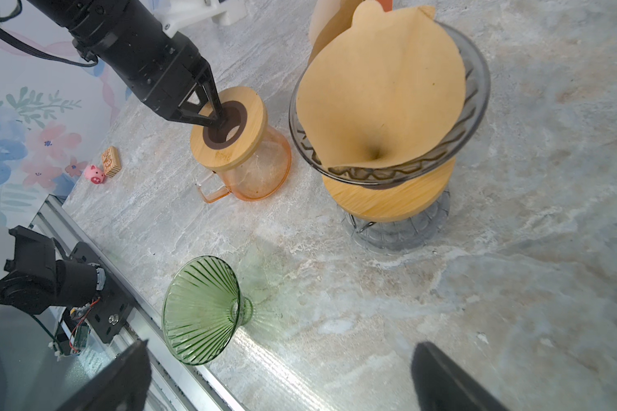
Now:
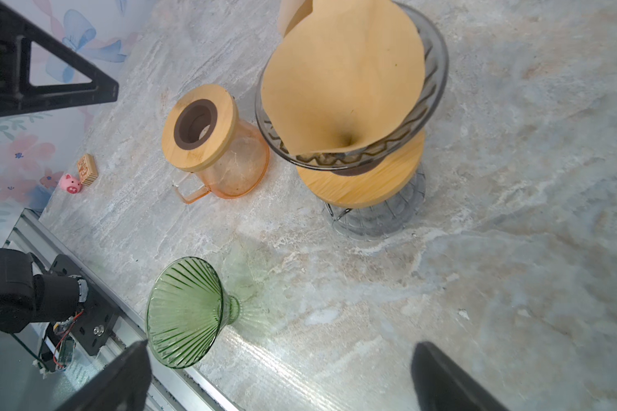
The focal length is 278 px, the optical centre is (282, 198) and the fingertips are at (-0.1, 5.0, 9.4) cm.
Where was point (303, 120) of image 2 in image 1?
[335, 132]
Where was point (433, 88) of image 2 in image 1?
[472, 110]
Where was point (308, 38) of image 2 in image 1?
[345, 52]
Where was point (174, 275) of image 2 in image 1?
[192, 272]
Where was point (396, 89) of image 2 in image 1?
[432, 108]
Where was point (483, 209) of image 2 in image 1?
[508, 232]
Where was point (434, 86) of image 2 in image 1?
[474, 109]
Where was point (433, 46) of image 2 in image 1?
[474, 67]
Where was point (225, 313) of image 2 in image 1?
[240, 314]
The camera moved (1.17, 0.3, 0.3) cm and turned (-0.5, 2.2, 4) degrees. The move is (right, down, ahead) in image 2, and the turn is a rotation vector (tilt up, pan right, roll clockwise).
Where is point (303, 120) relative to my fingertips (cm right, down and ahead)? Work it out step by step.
Same point in image 1: (335, 132)
Lens distortion: small
Corrected for the turn = (335, 132) rotated by (0.5, -2.2, -4) degrees = (319, 127)
Parallax in x = 319 - 303 = 16 px
Pixels from centre = 319 - 282 = 37 px
Depth = (focal length * move right - pixels from centre * move ahead) / parallax = (278 * 1.17 - 37 * 0.3) / 16 = (325.26 - 11.1) / 16 = 314.16 / 16 = 19.6 cm
Right of the camera ~ 1.5 cm
Down from the camera ~ -5.2 cm
Offset = (right, down, depth) - fingertips = (1.5, -5.2, 19.6) - (-0.1, 5.0, 9.4) = (1.6, -10.2, 10.2) cm
Between the fingers? no
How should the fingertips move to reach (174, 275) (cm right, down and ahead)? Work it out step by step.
Same point in image 1: (192, 272)
Lens distortion: small, but non-square pixels can throw off triangulation
Depth ~ 29.9 cm
Right of the camera ~ -11.5 cm
Down from the camera ~ 7.8 cm
Offset = (right, down, depth) - fingertips = (-11.5, 7.8, 29.9) - (-0.1, 5.0, 9.4) = (-11.4, 2.8, 20.5) cm
Between the fingers? no
